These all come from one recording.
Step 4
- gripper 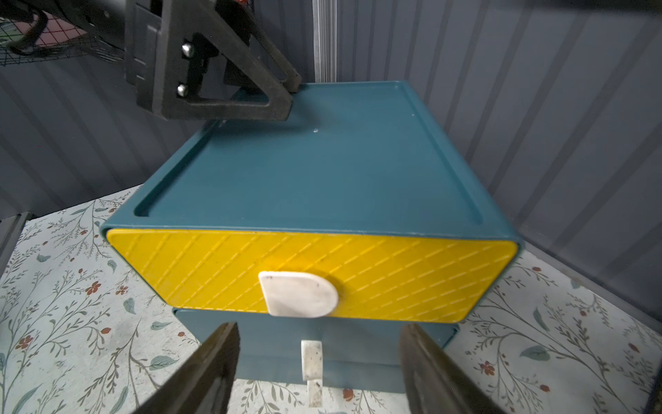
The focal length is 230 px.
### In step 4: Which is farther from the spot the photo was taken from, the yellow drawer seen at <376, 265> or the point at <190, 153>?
the point at <190, 153>

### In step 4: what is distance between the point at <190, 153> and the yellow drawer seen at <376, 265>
130 millimeters

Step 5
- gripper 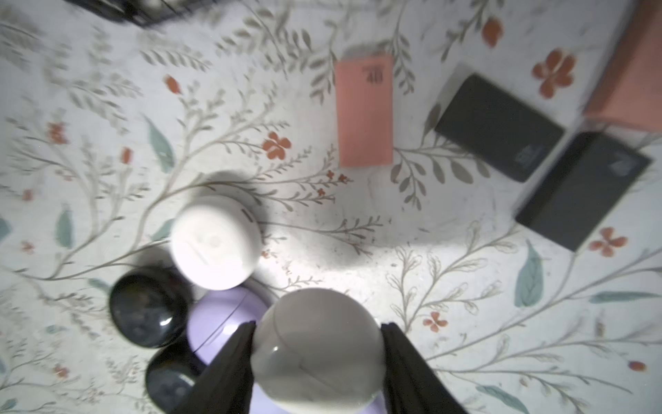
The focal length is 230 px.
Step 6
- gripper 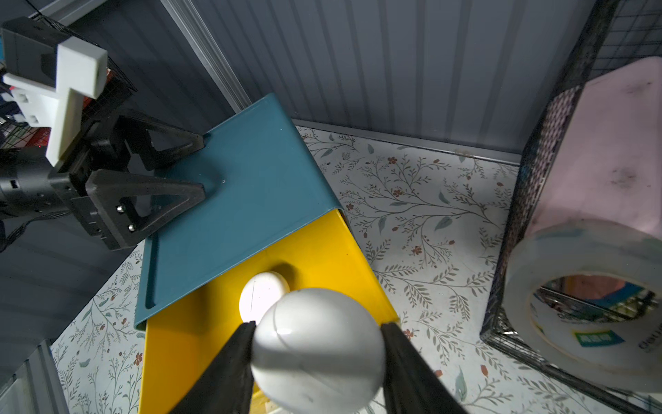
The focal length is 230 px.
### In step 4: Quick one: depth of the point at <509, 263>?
102 millimeters

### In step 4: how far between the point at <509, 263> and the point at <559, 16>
350 millimeters

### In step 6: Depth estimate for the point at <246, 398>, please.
83 millimeters

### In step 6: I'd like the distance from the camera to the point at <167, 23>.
559 millimeters

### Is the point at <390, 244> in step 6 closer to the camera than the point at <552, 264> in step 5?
no

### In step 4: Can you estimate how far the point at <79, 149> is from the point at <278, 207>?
600 millimeters

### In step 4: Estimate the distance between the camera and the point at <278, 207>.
112 millimeters

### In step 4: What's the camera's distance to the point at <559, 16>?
273 millimeters

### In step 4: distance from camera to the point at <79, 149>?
471 millimeters

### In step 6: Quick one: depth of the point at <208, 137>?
294 millimeters

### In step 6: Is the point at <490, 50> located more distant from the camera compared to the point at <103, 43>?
no

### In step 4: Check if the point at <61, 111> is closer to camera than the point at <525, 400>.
no

